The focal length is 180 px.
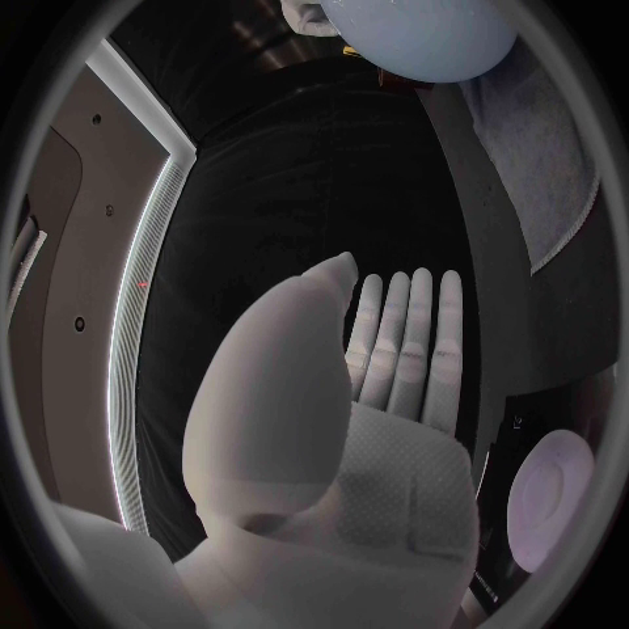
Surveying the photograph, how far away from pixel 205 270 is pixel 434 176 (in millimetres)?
1057

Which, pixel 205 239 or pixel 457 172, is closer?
pixel 457 172

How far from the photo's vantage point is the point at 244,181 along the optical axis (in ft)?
2.606

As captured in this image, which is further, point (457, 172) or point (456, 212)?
point (456, 212)

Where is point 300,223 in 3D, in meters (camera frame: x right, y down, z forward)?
(-0.061, -0.277, 0.638)

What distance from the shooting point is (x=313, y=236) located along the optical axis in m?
0.612

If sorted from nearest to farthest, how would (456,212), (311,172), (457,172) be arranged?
(457,172) < (456,212) < (311,172)

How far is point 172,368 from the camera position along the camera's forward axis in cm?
70.5

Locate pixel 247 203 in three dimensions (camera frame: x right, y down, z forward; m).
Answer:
(-0.332, -0.423, 0.748)

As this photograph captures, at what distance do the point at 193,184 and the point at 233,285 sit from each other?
36.07 inches

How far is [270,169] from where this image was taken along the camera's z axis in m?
0.755

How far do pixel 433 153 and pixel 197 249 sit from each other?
3.916 feet

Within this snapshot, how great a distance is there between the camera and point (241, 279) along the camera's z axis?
0.666 m

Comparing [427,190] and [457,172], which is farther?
[427,190]

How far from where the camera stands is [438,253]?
0.490 m

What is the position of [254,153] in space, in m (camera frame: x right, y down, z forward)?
(-0.354, -0.736, 0.826)

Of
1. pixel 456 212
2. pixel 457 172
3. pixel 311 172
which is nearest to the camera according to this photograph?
pixel 457 172

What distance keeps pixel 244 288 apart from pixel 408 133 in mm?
923

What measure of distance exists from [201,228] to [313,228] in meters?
0.676

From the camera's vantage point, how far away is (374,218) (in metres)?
0.566

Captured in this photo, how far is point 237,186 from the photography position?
0.800 metres

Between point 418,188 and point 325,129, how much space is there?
532mm

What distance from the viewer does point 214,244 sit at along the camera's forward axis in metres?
0.762
